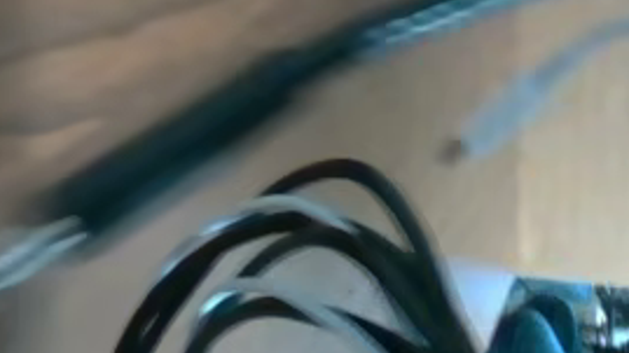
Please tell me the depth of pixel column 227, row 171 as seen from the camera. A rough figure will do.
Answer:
About 30 centimeters
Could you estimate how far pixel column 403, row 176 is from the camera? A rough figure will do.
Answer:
About 49 centimeters
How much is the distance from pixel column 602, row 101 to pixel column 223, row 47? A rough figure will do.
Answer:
About 62 centimeters
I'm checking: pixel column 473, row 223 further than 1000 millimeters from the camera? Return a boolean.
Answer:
False
